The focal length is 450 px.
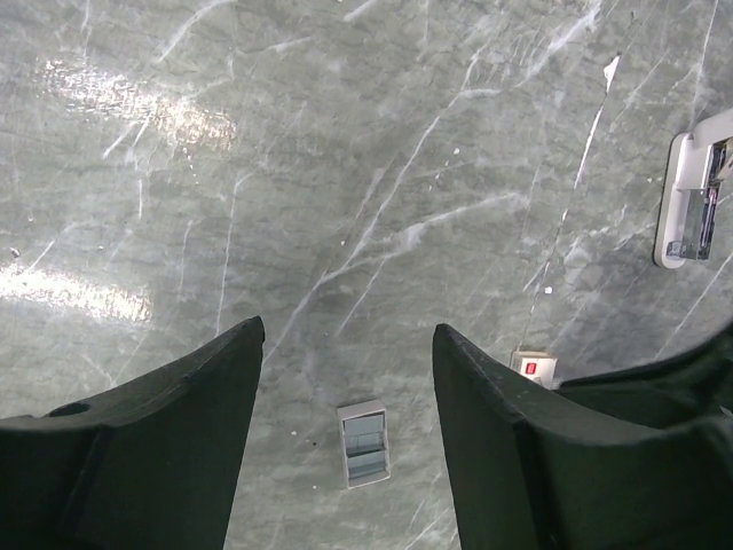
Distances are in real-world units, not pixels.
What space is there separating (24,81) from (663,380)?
14.20 inches

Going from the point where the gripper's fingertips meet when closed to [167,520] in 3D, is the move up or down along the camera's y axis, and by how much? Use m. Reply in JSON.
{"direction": "down", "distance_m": 0.026}

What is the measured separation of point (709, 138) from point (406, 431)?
0.999 feet

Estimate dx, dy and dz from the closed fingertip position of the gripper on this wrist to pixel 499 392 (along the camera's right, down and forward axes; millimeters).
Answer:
(32, 5, -61)

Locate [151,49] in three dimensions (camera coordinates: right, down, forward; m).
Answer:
(-0.107, -0.115, 0.223)

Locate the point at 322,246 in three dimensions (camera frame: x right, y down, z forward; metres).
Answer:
(-0.026, -0.019, 0.272)

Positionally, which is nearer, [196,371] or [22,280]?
[196,371]

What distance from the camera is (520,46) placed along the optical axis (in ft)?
0.951

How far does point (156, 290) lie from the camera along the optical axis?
246 mm

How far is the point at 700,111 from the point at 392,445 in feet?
1.157

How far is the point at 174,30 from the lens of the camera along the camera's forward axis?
0.739 feet

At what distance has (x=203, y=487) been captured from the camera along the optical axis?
0.097 metres

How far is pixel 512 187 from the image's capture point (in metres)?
0.308

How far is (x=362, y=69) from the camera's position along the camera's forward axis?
260 mm

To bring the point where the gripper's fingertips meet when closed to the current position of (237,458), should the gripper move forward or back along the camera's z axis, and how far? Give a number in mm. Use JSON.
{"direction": "back", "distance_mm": 26}

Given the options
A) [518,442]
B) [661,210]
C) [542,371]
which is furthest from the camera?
[661,210]

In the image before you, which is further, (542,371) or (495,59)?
(542,371)

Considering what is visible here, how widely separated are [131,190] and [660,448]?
25.0 cm

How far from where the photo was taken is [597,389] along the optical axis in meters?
0.277

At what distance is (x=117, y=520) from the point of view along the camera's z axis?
0.067m

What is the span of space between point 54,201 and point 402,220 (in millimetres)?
190

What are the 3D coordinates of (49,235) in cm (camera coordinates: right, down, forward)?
(-15.9, -2.1, 22.4)

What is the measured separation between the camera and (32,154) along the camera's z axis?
0.215 meters

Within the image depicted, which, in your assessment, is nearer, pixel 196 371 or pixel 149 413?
pixel 149 413

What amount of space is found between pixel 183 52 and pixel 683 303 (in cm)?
42.6

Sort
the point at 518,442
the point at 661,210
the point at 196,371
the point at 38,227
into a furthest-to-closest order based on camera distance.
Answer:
the point at 661,210, the point at 38,227, the point at 196,371, the point at 518,442

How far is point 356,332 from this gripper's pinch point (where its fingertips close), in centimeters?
14.1
